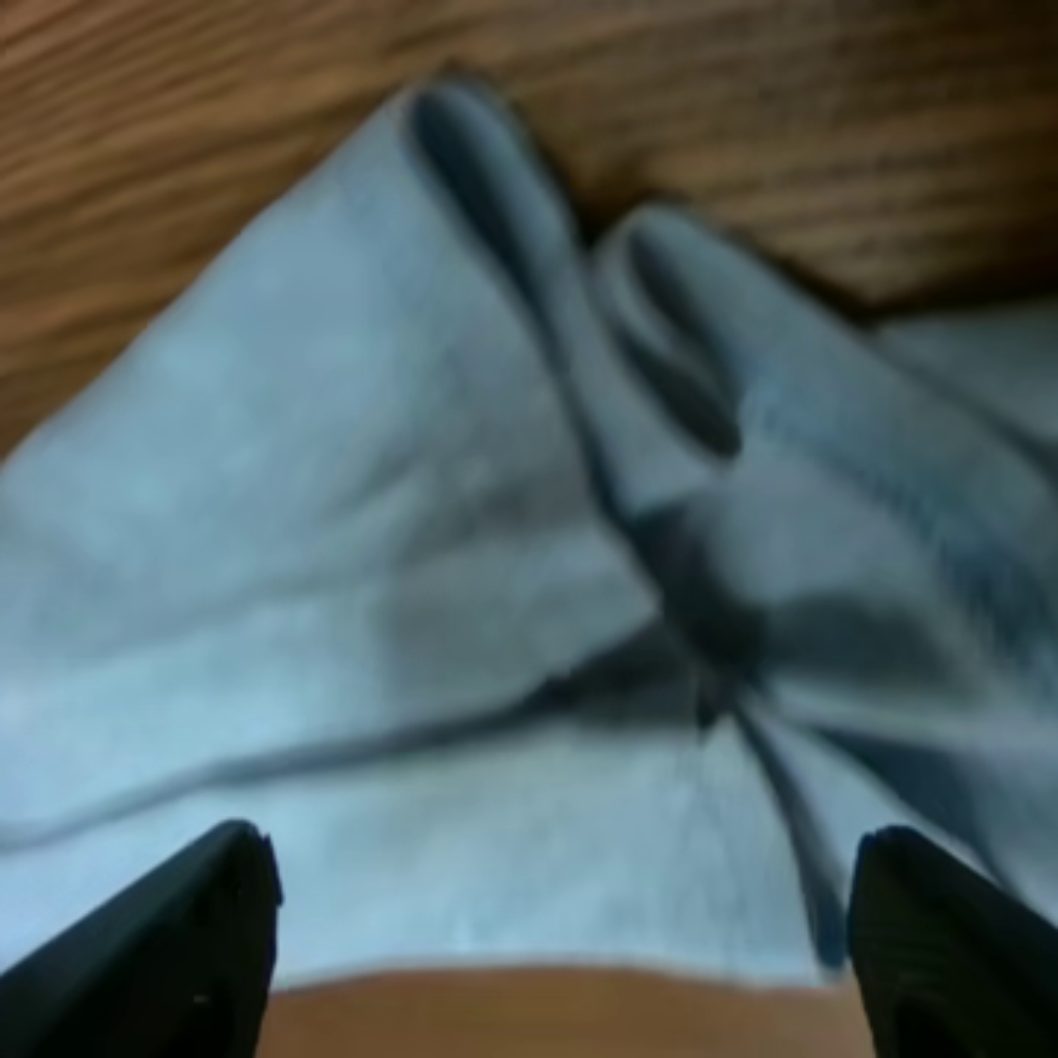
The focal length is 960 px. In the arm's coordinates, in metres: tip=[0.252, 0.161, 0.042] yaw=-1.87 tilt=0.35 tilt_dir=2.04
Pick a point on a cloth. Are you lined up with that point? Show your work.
Cloth: pixel (553, 574)
Spot straight below the gripper: (623, 664)
Error right in the picture ≈ -0.009 m
Error up in the picture ≈ 0.014 m
Picture right, in the arm's axes = (cos(yaw), sin(yaw)) = (cos(-1.87), sin(-1.87)) = (-0.295, -0.956)
Picture up, in the arm's axes = (-sin(yaw), cos(yaw)) = (0.956, -0.295)
Move = error right × picture right + error up × picture up = -0.009 × (-0.295, -0.956) + 0.014 × (0.956, -0.295) = (0.016, 0.004) m
New position = tip + move = (0.252, 0.161) + (0.016, 0.004) = (0.268, 0.165) m
Length of the move = √(0.016² + 0.004²) = 0.016 m
Lined up (within 0.02 m)? 0.016 < 0.02, so yes
